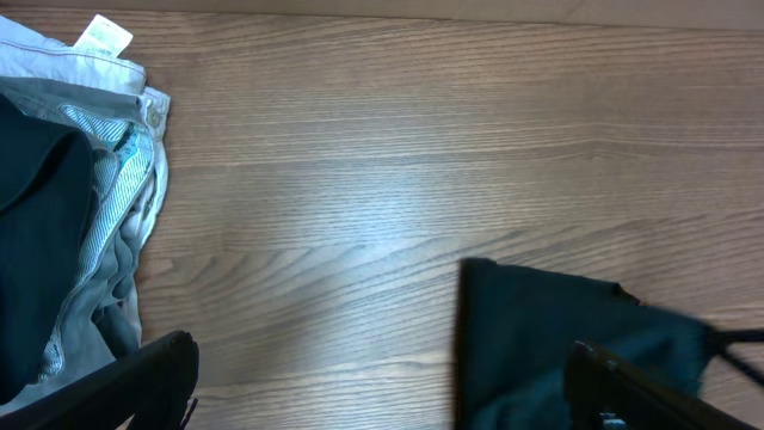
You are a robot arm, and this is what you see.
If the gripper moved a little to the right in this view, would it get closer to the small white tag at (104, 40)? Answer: no
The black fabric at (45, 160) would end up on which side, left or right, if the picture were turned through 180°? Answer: right
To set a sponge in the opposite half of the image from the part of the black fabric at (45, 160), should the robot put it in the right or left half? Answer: right
